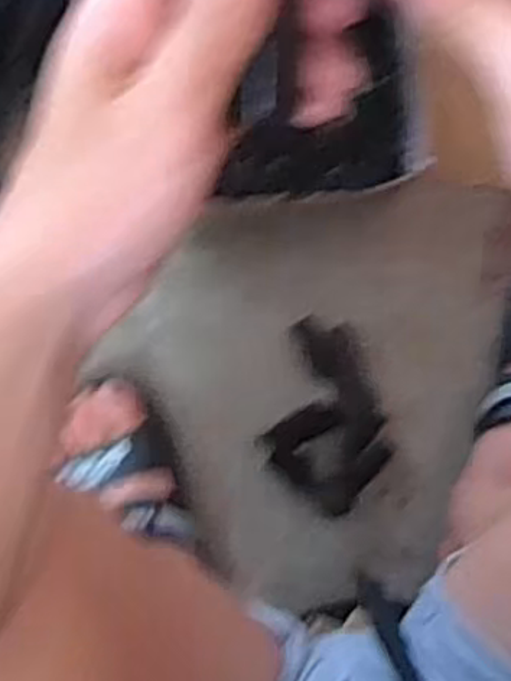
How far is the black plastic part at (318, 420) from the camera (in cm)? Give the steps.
Edge pixels: (325, 326), (325, 517)
Actual span ≈ 16.4 cm
Span in pixels = 517 − 326 = 191 px
Focal length ≈ 920 px
Distance = focal length × actual span ÷ span in pixels = 920 × 16.4 ÷ 191 = 79.0 cm
